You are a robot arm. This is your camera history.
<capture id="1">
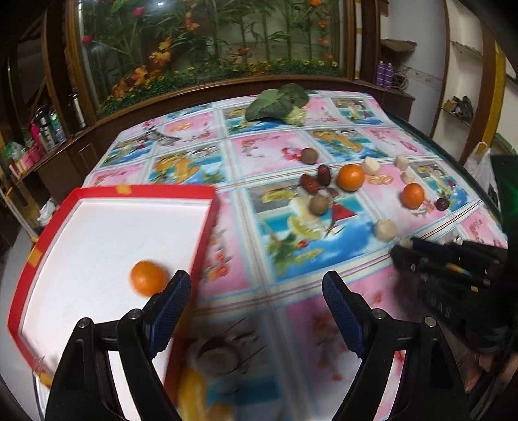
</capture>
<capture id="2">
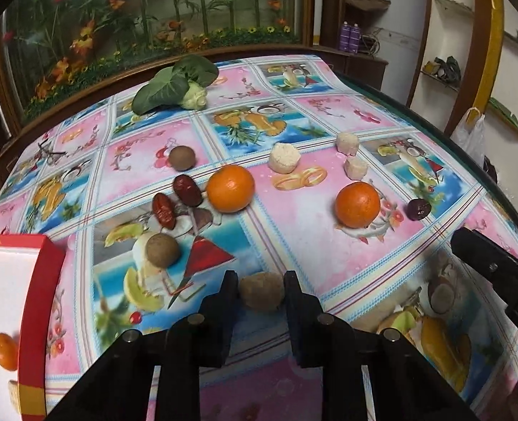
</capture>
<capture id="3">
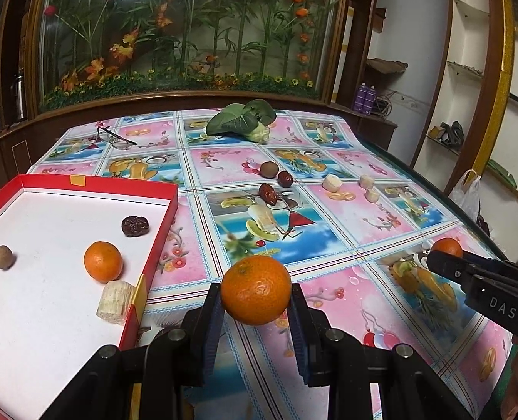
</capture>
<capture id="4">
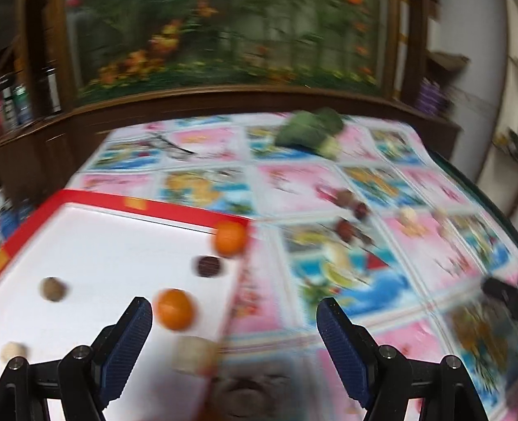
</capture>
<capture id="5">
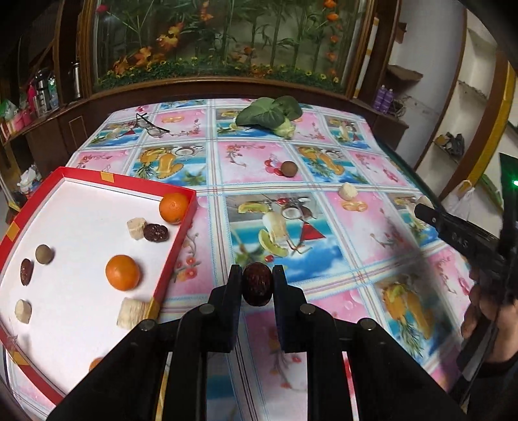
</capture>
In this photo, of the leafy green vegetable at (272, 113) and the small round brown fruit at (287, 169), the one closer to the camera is the small round brown fruit.
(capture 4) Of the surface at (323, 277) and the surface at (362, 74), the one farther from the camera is the surface at (362, 74).
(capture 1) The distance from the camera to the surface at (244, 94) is 100 centimetres.
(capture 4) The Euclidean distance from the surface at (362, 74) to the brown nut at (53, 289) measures 151 centimetres.
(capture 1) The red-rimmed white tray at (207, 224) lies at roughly 17 centimetres from the camera.
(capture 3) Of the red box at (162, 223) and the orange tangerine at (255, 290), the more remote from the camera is the red box.
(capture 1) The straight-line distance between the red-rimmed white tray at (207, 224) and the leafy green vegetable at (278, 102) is 30 centimetres.
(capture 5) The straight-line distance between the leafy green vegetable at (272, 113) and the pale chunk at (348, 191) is 21 centimetres.
